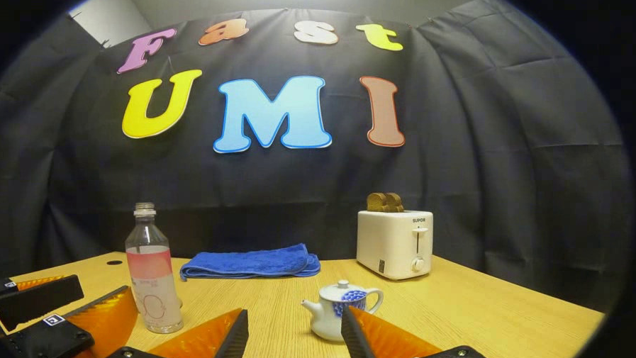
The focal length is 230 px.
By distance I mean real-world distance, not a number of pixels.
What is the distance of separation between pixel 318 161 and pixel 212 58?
0.641 m

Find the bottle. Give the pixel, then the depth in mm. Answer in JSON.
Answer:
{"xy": [152, 281], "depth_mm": 193}

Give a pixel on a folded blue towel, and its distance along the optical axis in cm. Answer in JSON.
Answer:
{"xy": [249, 262], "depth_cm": 50.2}

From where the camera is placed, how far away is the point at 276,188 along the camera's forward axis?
647mm

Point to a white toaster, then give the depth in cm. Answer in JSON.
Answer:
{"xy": [395, 244], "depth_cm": 44.4}

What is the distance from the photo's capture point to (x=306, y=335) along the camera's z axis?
22.9 centimetres

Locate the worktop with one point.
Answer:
(476,308)

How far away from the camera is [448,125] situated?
752 mm

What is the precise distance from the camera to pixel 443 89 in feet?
2.575

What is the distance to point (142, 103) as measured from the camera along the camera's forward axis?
0.609 meters

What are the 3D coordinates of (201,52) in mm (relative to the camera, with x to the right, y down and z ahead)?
(-446, -625, 715)

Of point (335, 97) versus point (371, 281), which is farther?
point (335, 97)

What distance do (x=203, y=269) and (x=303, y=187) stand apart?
37.6 cm

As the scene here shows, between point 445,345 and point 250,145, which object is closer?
point 445,345

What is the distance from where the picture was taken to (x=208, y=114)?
2.128ft

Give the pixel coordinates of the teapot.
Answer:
(339, 309)

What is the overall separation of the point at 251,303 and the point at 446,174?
0.751m

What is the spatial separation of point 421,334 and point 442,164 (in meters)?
0.678

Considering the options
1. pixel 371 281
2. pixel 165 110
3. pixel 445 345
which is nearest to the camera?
pixel 445 345

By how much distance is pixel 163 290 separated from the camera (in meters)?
0.199

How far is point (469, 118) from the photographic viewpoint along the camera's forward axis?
721 mm

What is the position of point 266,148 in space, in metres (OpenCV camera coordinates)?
(-0.148, -0.105, 0.658)
